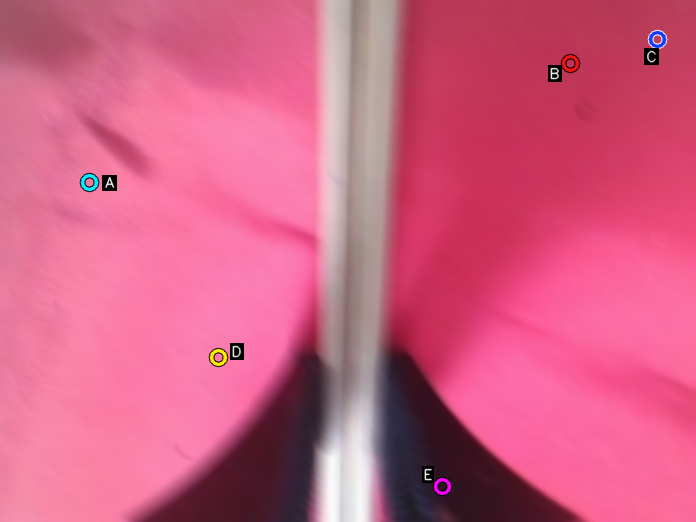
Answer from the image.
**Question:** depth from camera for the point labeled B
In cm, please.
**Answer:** Approximately 10 centimetres.

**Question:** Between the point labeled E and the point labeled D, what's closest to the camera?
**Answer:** Should be the point labeled E.

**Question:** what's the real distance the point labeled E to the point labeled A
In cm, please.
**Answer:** Roughly 8 centimetres in a straight line.

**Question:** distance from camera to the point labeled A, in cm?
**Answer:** Depth: 11 centimetres.

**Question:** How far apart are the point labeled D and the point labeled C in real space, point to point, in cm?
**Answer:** Straight line: 10 centimetres.

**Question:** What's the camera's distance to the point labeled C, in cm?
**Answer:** Around 10 centimetres.

